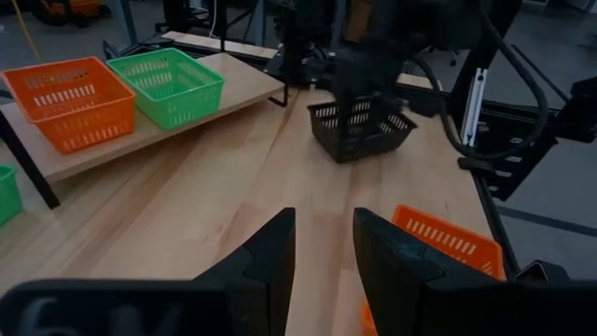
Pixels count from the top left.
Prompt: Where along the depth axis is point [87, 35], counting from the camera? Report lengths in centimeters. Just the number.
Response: 294.3

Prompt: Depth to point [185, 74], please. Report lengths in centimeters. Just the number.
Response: 51.9

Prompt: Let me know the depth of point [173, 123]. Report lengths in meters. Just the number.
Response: 0.432

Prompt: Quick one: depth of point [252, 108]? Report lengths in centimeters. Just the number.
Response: 58.4

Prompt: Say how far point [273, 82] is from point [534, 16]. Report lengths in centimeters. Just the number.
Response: 651.9

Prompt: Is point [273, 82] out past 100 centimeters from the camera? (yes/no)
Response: No.

